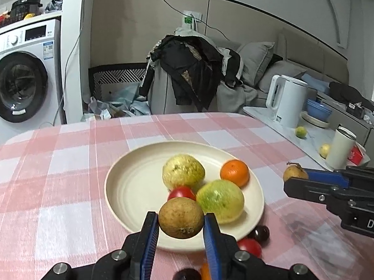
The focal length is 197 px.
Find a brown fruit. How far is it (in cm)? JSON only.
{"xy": [181, 222], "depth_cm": 10.9}
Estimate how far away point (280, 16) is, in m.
1.62
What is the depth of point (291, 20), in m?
1.66
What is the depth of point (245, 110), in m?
0.91
